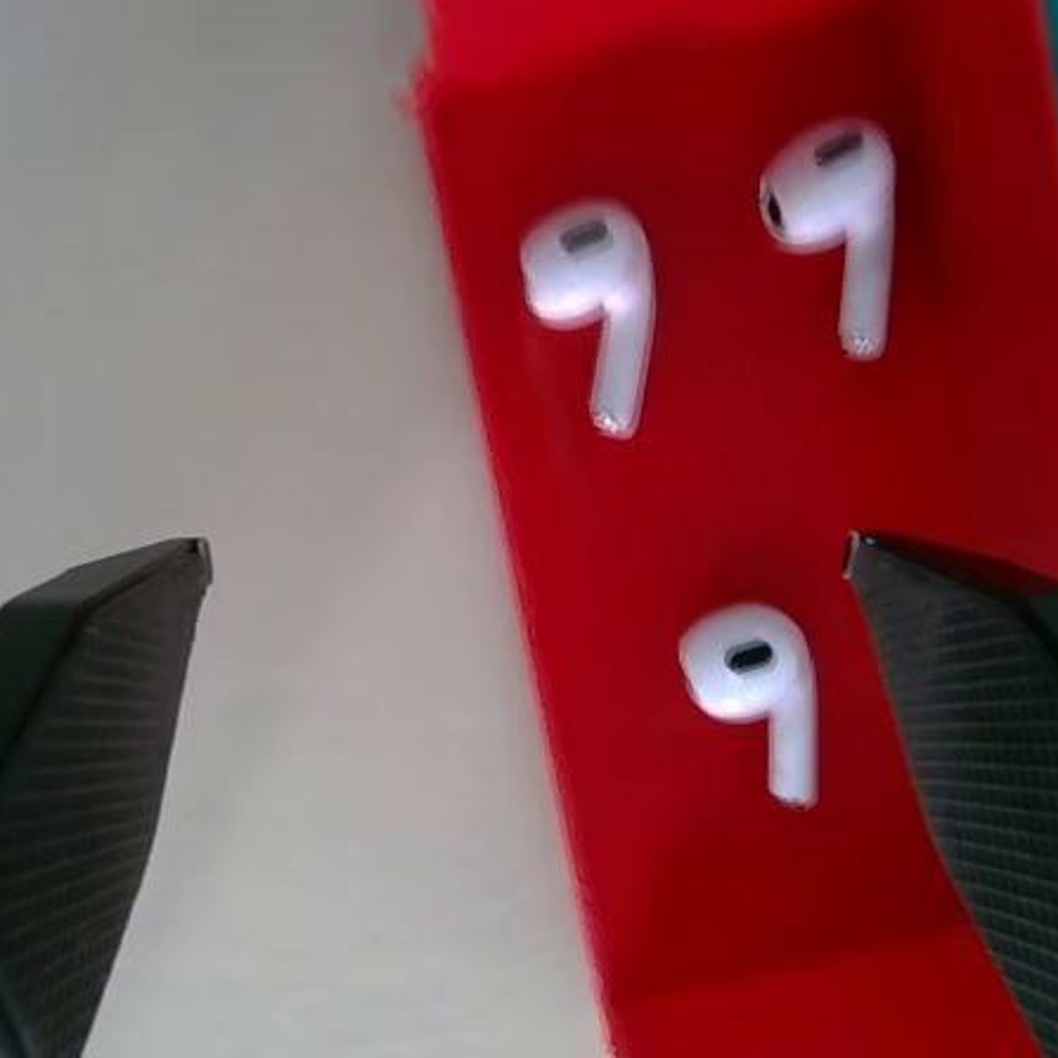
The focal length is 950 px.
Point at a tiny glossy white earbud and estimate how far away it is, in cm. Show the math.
Pixel: (827, 188)
Edge pixels: (777, 239), (893, 239)
Apparent size = 893 - 777 = 116 px
Actual size ≈ 2.2 cm
Distance = focal length * actual size / apparent size = 950 * 2.2 / 116 = 18.0 cm
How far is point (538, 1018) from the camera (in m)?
0.192
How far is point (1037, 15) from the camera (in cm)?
14.4
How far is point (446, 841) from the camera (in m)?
0.191
